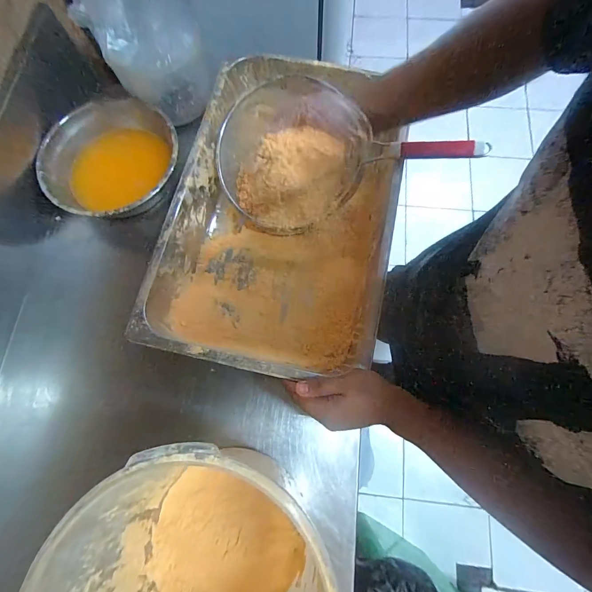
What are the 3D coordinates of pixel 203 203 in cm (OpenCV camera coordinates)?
(-16.0, -16.0, 57.9)

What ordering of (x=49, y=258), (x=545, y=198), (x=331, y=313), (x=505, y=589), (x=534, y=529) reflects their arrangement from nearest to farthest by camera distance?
(x=545, y=198) < (x=534, y=529) < (x=331, y=313) < (x=49, y=258) < (x=505, y=589)

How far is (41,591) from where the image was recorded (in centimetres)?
28.1

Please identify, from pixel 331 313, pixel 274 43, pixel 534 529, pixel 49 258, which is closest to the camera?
pixel 534 529

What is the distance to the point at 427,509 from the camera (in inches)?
50.09

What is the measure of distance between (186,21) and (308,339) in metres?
0.654

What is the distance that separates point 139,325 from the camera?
457 mm

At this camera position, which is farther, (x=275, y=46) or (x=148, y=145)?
(x=275, y=46)

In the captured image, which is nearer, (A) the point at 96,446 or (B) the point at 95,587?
(B) the point at 95,587

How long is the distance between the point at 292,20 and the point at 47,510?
1.013 meters

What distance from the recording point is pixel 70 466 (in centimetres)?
61.4

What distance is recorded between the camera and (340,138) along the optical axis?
42.8 cm

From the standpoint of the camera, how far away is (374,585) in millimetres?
661

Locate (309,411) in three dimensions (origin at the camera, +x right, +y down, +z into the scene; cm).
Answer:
(1.7, 14.6, 42.4)

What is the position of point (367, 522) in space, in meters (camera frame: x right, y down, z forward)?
(0.261, 0.829, 1.232)

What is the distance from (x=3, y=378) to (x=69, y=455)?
181mm

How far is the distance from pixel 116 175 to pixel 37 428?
0.481 metres

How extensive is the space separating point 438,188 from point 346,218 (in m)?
0.225

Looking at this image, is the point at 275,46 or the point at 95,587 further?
the point at 275,46

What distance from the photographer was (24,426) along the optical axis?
59.9cm

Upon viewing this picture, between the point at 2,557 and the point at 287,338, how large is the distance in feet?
1.771

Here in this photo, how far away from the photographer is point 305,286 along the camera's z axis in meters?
0.577

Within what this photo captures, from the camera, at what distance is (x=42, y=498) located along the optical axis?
1.880ft
